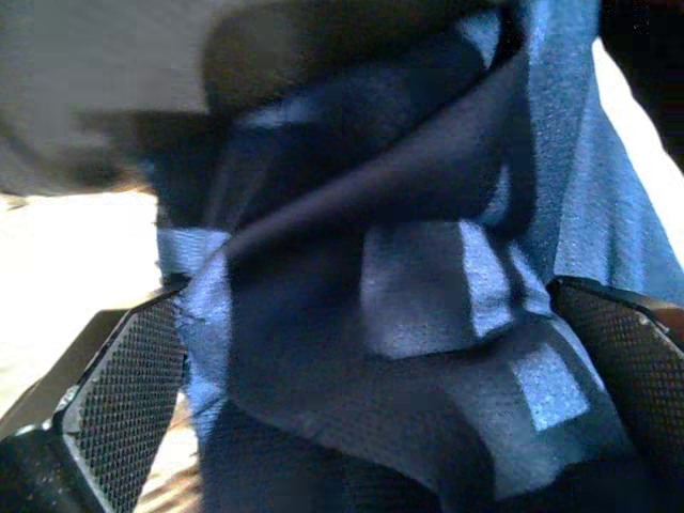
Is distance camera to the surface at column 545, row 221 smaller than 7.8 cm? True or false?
false
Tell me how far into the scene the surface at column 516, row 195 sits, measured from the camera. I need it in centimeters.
I'd estimate 10.7 cm.
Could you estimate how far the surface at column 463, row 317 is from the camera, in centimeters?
I'd say 9.2 cm.
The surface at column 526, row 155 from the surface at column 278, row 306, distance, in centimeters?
They're about 7.3 cm apart.
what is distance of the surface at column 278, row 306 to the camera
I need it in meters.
0.099 m or so.
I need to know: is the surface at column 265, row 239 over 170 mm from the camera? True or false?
false
